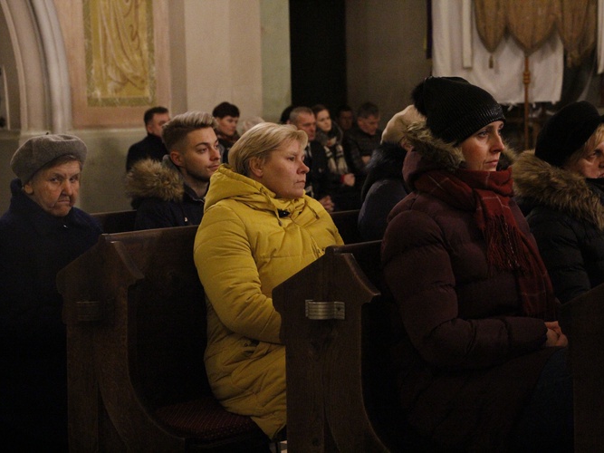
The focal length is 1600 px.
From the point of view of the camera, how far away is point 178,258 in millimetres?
5532

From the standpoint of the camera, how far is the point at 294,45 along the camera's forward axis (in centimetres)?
1746

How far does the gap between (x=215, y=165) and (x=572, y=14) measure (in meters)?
7.67

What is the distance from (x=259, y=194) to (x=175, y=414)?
784mm

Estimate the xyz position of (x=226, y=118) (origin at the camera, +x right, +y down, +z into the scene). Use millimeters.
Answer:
(-592, -852, 12570)

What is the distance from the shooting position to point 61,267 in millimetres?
5689

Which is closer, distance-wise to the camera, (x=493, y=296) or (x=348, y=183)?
(x=493, y=296)

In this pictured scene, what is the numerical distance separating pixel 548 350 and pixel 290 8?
13.3 meters

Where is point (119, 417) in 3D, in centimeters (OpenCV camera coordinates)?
(-59, 62, 519)

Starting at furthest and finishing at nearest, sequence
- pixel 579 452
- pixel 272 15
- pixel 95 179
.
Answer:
pixel 272 15 → pixel 95 179 → pixel 579 452

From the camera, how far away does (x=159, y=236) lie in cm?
544

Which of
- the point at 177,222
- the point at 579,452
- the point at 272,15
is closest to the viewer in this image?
the point at 579,452

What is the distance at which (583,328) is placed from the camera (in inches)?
158

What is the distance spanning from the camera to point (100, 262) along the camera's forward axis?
516 cm

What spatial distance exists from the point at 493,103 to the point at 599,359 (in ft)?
3.06

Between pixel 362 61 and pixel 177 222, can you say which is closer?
pixel 177 222

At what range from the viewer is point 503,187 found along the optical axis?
4.59 m

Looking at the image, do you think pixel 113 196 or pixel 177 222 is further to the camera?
pixel 113 196

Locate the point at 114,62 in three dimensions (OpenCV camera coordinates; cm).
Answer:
(-142, -124, 1205)

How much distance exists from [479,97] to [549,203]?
1109 millimetres

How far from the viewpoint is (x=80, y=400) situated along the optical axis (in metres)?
5.29

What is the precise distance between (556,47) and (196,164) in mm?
7979

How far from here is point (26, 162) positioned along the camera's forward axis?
5.75 metres
